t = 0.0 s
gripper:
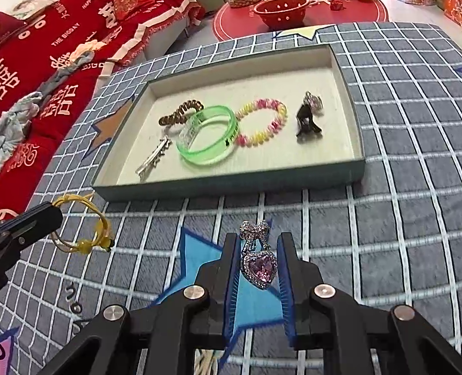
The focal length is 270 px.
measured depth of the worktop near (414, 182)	19.3 cm
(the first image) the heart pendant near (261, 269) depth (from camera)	12.1 cm
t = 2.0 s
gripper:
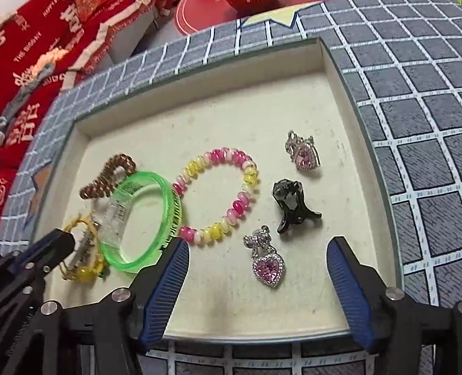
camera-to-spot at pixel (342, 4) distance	26.1 cm
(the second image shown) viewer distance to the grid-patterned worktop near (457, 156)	13.1 cm
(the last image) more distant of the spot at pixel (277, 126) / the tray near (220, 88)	The tray near (220, 88)
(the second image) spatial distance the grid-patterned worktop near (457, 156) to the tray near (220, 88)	20.7 cm
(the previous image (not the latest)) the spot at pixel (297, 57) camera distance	32.4 cm
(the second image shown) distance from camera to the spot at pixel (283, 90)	21.4 cm
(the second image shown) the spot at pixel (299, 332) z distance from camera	12.4 cm
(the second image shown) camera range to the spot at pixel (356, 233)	13.8 cm
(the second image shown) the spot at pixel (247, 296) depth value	14.4 cm
